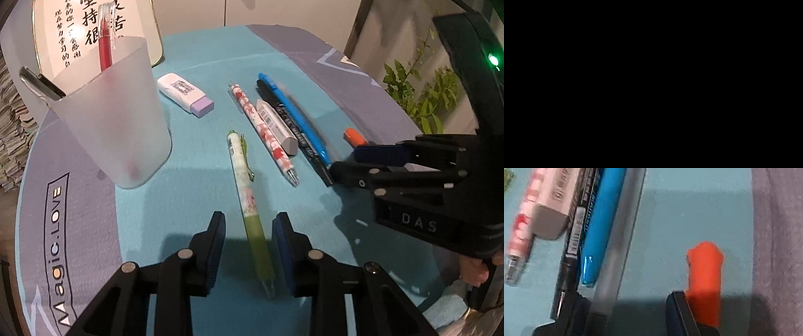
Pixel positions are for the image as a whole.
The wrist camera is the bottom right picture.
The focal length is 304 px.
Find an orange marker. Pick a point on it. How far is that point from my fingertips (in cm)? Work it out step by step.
Where the fingertips would meet: at (628, 306), depth: about 12.9 cm
Orange marker: at (705, 280), depth: about 12.1 cm
Forward = object depth - fingertip depth = 12.1 - 12.9 = -0.8 cm
Right of the fingertips: about 3.2 cm
Down from the fingertips: about -1.2 cm
Total distance = sqrt(forward^2 + right^2 + down^2) = sqrt((-0.8)^2 + 3.2^2 + (-1.2)^2) = 3.5 cm
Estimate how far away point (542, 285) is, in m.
0.134
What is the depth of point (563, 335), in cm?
8.8
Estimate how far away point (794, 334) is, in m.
0.114
